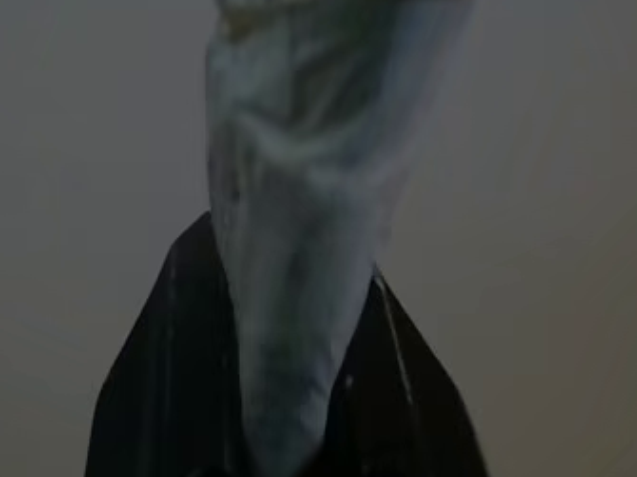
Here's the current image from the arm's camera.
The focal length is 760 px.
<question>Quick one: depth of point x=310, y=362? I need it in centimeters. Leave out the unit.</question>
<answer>7.0</answer>
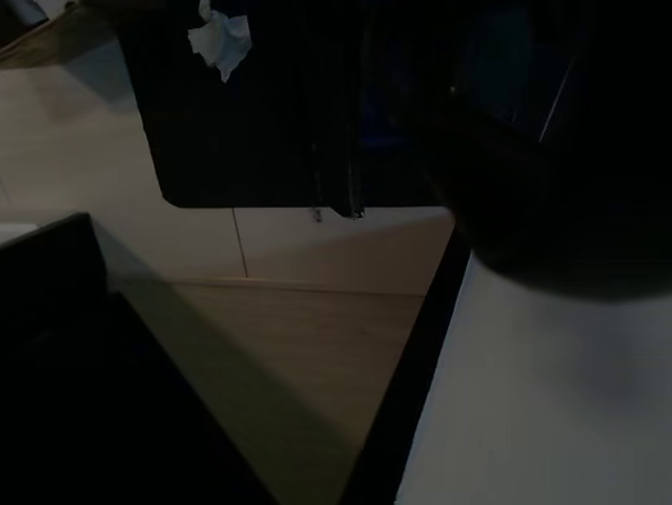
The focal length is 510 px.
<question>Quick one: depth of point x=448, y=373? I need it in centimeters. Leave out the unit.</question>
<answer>36.9</answer>
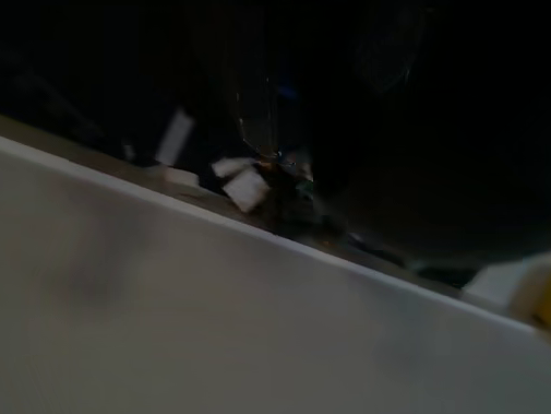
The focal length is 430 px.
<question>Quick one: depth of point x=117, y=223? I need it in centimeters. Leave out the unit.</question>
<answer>51.9</answer>
